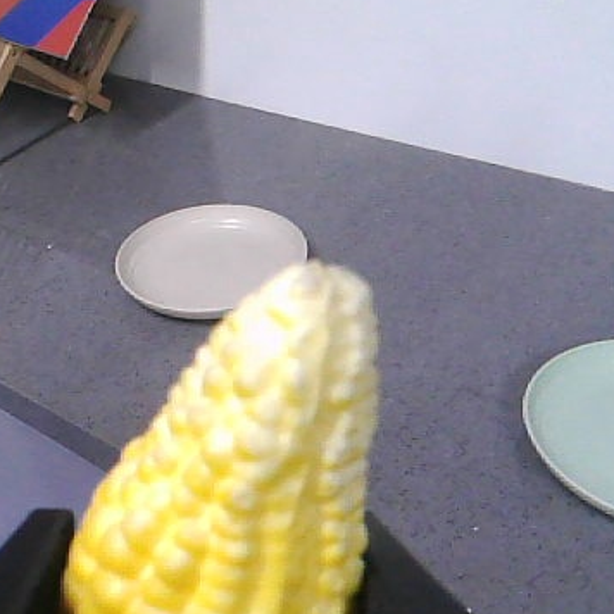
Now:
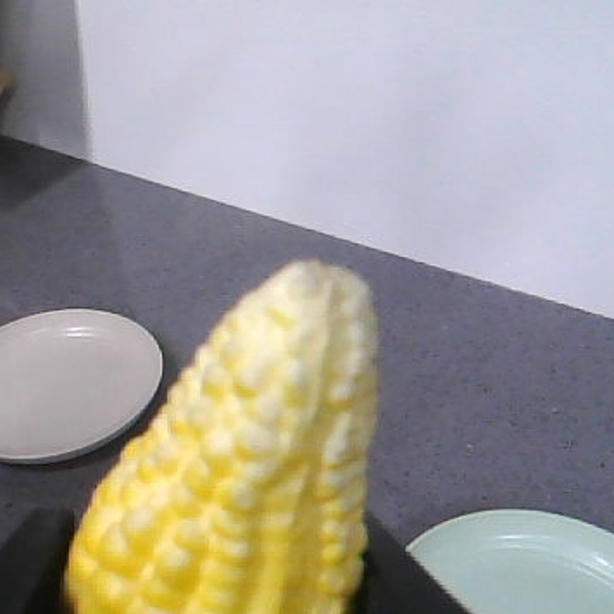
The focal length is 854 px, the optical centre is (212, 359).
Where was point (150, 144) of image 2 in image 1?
[263, 75]
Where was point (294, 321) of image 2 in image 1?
moved
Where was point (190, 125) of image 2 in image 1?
[304, 55]
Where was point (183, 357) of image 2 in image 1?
[318, 243]
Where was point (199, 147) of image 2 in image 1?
[311, 75]
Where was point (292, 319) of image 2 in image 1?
moved
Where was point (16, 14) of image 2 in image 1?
out of view
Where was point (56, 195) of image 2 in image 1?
[175, 122]
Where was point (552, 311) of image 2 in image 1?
out of view
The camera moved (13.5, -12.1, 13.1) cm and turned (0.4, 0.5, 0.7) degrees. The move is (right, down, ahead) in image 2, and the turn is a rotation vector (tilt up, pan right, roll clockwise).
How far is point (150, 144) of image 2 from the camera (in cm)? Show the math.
Same point in image 1: (263, 75)
Lens distortion: small
Without the rotation = (263, 75) rotated by (-0.4, -0.5, -0.7) degrees = (252, 81)
Parallax in x = 252 - 150 = 102 px
Pixels from centre = 252 - 212 = 40 px
Depth = (focal length * move right - pixels from centre * move ahead) / parallax = (854 * 13.5 - 40 * 13.1) / 102 = (11529 - 524) / 102 = 11005 / 102 = 107.9 cm
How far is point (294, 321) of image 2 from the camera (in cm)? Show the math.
Same point in image 1: it moved, so can't triangulate
Depth by eye ≈ 9.5 cm
